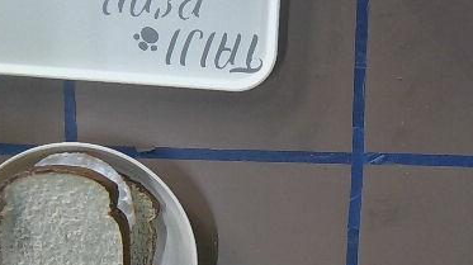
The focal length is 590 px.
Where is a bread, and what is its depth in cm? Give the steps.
Pixel: (64, 231)
Endpoints: (1, 255), (130, 240)
Size in pixels = √((130 - 1)² + (255 - 240)²) = 130 px
Physical size ≈ 10.4 cm
Depth = focal length · physical size / size in pixels = 590 · 10.4 / 130 = 47.2 cm
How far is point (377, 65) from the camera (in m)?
0.493
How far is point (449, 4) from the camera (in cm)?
48.6
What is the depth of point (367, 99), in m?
0.498
